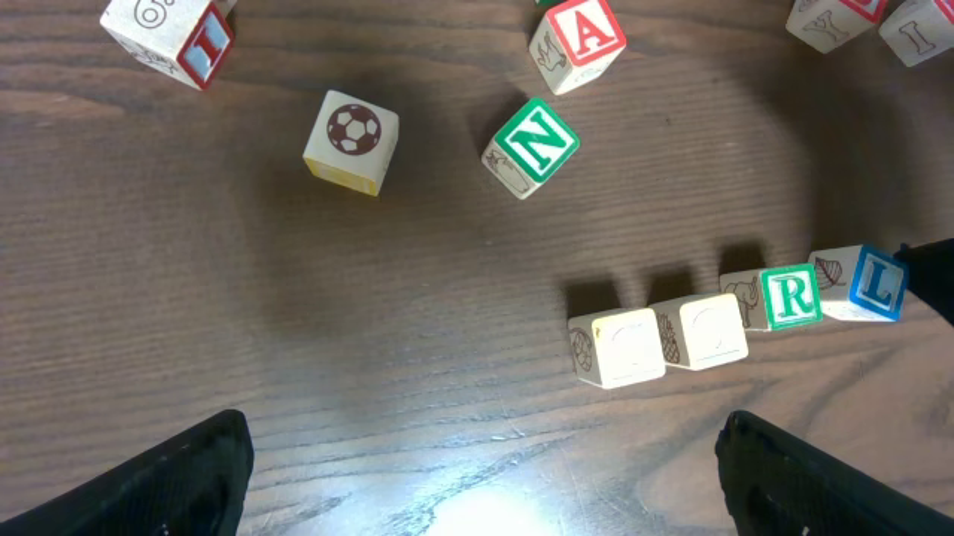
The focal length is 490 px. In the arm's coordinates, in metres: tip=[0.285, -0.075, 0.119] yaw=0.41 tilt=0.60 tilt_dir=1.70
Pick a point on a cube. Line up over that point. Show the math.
Cube: at (352, 142)
Spot straight below the gripper: (424, 375)
Error right in the picture ≈ -0.033 m
Error up in the picture ≈ 0.094 m
Picture right, in the arm's axes = (cos(yaw), sin(yaw)) = (cos(0.41), sin(0.41)) = (0.917, 0.399)
Picture up, in the arm's axes = (-sin(yaw), cos(yaw)) = (-0.399, 0.917)
Move = error right × picture right + error up × picture up = -0.033 × (0.917, 0.399) + 0.094 × (-0.399, 0.917) = (-0.068, 0.073) m
Target = tip + move = (0.285, -0.075) + (-0.068, 0.073) = (0.217, -0.002) m
Length of the move = √((-0.068)² + 0.073²) = 0.100 m
Already lined up (within 0.02 m)? 0.100 ≥ 0.02, so no
